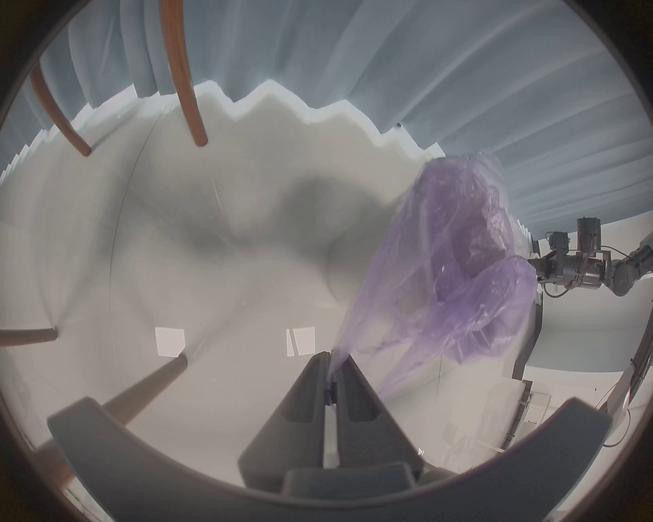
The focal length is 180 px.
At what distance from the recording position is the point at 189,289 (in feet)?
0.793

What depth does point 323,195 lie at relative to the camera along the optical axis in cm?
35.6

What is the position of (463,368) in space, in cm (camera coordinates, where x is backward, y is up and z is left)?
(-49.5, -40.2, -51.9)

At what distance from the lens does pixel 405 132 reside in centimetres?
50.3

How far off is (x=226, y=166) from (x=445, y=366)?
2.632ft

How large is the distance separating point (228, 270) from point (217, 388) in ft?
0.699

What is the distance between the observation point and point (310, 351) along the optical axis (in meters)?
0.307

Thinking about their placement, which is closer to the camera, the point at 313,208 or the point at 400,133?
the point at 313,208

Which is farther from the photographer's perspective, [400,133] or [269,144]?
[400,133]

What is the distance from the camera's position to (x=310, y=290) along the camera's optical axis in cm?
32.2

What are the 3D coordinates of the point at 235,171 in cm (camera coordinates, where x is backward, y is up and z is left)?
(-29.1, 17.4, 17.5)

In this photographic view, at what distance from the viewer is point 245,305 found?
0.901ft

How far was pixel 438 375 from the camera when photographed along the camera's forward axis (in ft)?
1.442

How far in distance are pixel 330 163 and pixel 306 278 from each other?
26.6 centimetres

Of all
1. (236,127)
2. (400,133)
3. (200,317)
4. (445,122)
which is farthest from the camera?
(400,133)

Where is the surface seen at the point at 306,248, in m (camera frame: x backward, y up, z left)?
(-0.328, 0.024, 0.038)

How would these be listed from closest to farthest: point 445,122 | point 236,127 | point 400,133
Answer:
point 236,127, point 445,122, point 400,133

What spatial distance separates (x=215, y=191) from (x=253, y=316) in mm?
234

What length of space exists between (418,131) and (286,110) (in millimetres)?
395

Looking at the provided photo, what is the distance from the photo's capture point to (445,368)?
455mm

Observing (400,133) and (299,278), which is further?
(400,133)

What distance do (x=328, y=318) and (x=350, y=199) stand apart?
0.844ft

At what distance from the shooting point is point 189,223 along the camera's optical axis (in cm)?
25.1
